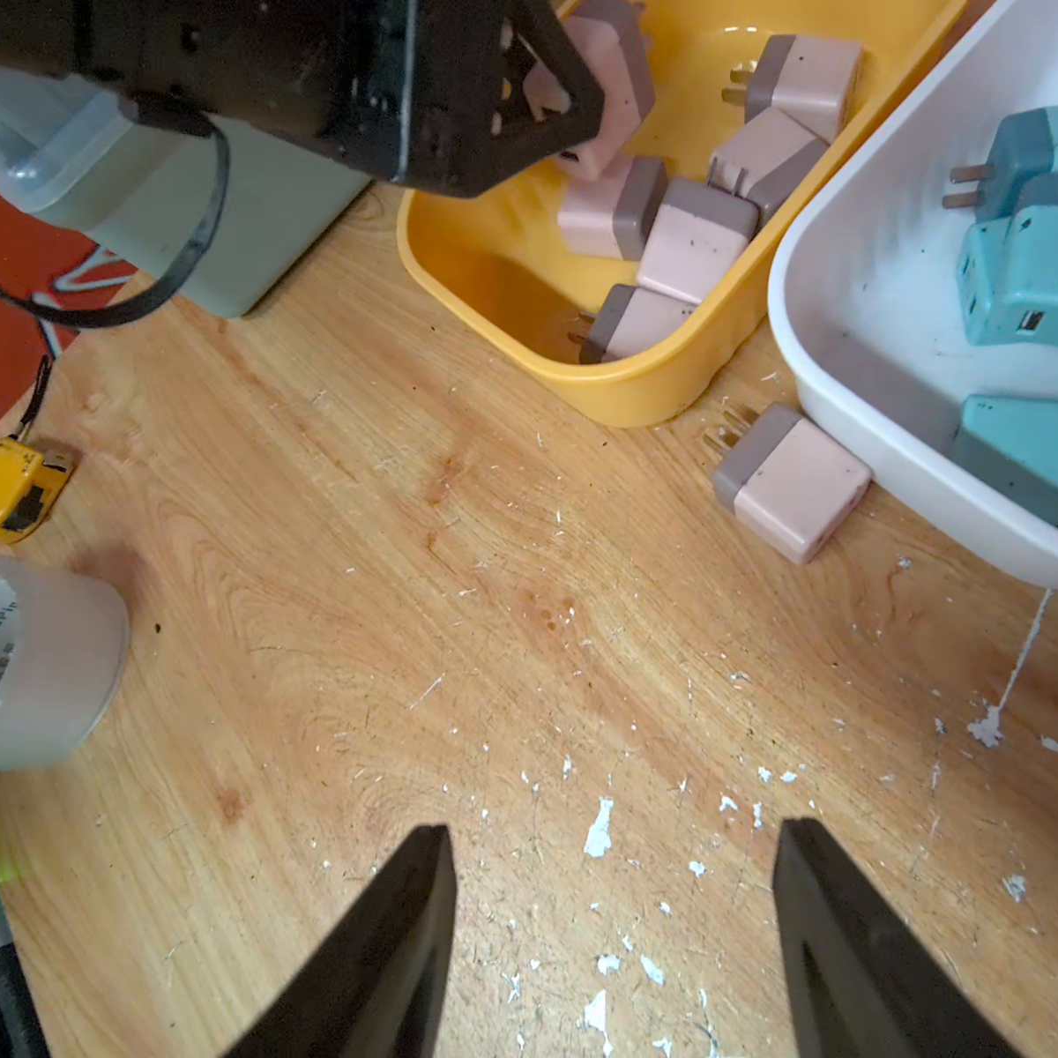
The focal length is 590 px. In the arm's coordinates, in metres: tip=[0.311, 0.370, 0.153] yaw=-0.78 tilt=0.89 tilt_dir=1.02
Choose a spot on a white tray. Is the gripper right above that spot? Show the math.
White tray: at (866, 302)
Spot straight below the gripper: (714, 814)
Offset right in the picture: about 0.077 m
Offset up in the picture: about 0.190 m
Picture right, in the arm's axes = (cos(yaw), sin(yaw)) = (cos(-0.78), sin(-0.78)) = (0.711, -0.703)
Picture up, in the arm's axes = (-sin(yaw), cos(yaw)) = (0.703, 0.711)
Move = offset right * picture right + offset up * picture up = 0.077 * (0.711, -0.703) + 0.190 * (0.703, 0.711) = (0.188, 0.081) m
Goal = tip + move = (0.311, 0.370) + (0.188, 0.081) = (0.499, 0.451) m
Distance to move = sqrt(0.188^2 + 0.081^2) = 0.205 m
Lined up (within 0.02 m)? 0.205 >= 0.02, so no
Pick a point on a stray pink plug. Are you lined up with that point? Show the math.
Stray pink plug: at (793, 481)
Spot straight below the gripper: (714, 814)
Offset right in the picture: about 0.038 m
Offset up in the picture: about 0.107 m
Picture right, in the arm's axes = (cos(yaw), sin(yaw)) = (cos(-0.78), sin(-0.78)) = (0.711, -0.703)
Picture up, in the arm's axes = (-sin(yaw), cos(yaw)) = (0.703, 0.711)
Move = offset right * picture right + offset up * picture up = 0.038 * (0.711, -0.703) + 0.107 * (0.703, 0.711) = (0.102, 0.049) m
Goal = tip + move = (0.311, 0.370) + (0.102, 0.049) = (0.413, 0.419) m
Distance to move = sqrt(0.102^2 + 0.049^2) = 0.113 m
Lined up (within 0.02 m)? 0.113 >= 0.02, so no
